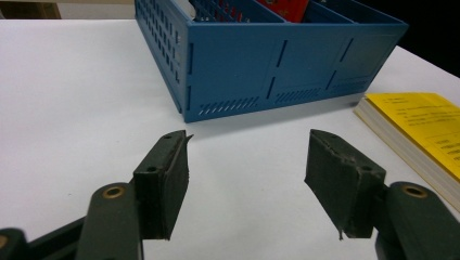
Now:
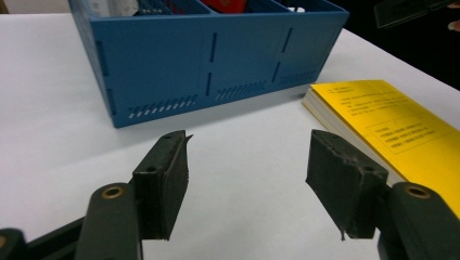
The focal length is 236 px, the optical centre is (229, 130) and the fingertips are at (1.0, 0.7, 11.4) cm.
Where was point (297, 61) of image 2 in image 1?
[352, 70]
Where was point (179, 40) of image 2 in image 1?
[255, 45]
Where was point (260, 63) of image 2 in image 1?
[319, 70]
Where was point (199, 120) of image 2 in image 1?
[257, 121]
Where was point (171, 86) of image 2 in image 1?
[239, 87]
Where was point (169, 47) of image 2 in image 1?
[245, 51]
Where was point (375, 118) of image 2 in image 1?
[434, 130]
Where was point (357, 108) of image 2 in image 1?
[414, 119]
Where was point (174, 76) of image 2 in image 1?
[243, 78]
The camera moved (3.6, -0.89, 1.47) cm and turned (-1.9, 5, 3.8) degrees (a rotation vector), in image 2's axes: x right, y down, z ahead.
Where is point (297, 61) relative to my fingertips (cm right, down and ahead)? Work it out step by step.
In image 1: (352, 70)
Lens distortion: small
Corrected for the turn = (352, 70) rotated by (1.9, -5, -3.8) degrees = (324, 57)
Disparity in x = 324 - 297 = 27 px
Pixels from centre = 324 - 229 = 95 px
Depth = (focal length * move right - pixels from centre * move ahead) / disparity = (236 * 3.6 - 95 * 1.47) / 27 = (849.6 - 139.65) / 27 = 709.95 / 27 = 26.3 cm
Right of the camera = (x - centre x) * depth / focal length = (297 - 229) * 26.3 / 236 = 7.6 cm
Down from the camera = (y - centre y) * depth / focal length = (61 - 130) * 26.3 / 236 = -7.7 cm
Offset = (right, down, depth) - fingertips = (7.6, -7.7, 26.3) - (1.0, 0.7, 11.4) = (6.6, -8.4, 14.9) cm
Between the fingers? no
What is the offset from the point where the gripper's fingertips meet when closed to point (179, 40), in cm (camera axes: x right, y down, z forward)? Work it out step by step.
In image 1: (255, 45)
Lens distortion: small
Corrected for the turn = (255, 45) rotated by (1.9, -5, -3.8) degrees = (229, 36)
Disparity in x = 229 - 179 = 50 px
Pixels from centre = 229 - 229 = 0 px
Depth = (focal length * move right - pixels from centre * move ahead) / disparity = (236 * 3.6 - 0 * 1.47) / 50 = (849.6 - 0) / 50 = 849.6 / 50 = 17.0 cm
Right of the camera = (x - centre x) * depth / focal length = (179 - 229) * 17.0 / 236 = -3.6 cm
Down from the camera = (y - centre y) * depth / focal length = (40 - 130) * 17.0 / 236 = -6.5 cm
Offset = (right, down, depth) - fingertips = (-3.6, -6.5, 17.0) - (1.0, 0.7, 11.4) = (-4.6, -7.2, 5.6) cm
Between the fingers? no
